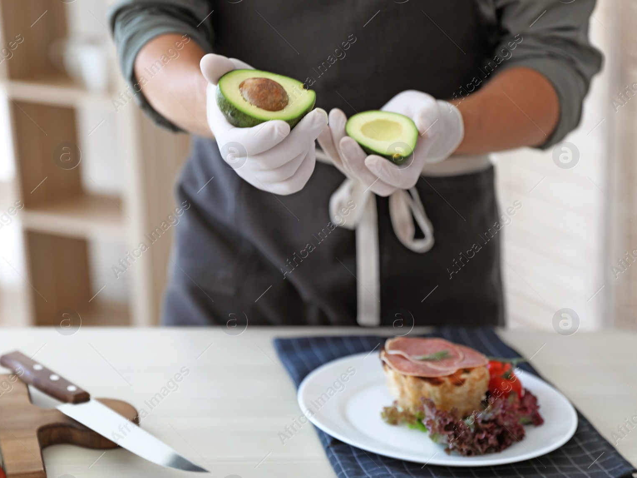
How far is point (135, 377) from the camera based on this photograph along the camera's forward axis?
2.88 ft

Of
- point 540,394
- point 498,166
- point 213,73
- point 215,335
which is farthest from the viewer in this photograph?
point 498,166

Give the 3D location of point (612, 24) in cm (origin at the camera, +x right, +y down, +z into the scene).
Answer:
(78, -57, 180)

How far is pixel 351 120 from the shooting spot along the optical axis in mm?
756

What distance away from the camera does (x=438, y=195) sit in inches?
42.7

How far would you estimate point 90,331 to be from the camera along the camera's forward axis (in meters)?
1.01

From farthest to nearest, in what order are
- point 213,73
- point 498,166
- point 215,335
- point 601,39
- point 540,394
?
1. point 498,166
2. point 601,39
3. point 215,335
4. point 540,394
5. point 213,73

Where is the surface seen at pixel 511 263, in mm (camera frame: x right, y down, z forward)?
(636, 81, 2226)

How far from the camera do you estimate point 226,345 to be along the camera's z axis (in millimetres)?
973

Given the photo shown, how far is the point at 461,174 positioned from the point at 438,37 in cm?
22

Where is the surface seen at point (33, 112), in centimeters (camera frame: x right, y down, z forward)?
(-91, -41, 216)

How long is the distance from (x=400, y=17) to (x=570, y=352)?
1.83 feet

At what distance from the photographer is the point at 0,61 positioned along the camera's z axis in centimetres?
207

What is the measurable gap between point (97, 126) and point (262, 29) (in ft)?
5.03

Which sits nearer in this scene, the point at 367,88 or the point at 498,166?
the point at 367,88

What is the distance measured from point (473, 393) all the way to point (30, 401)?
0.49 metres

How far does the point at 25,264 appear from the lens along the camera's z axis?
7.34 feet

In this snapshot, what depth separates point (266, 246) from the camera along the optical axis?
1104mm

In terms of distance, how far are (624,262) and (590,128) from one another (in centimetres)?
39

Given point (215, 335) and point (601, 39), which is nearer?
point (215, 335)

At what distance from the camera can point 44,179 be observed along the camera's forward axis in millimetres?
2222

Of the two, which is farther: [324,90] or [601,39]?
[601,39]

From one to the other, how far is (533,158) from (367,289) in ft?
3.89
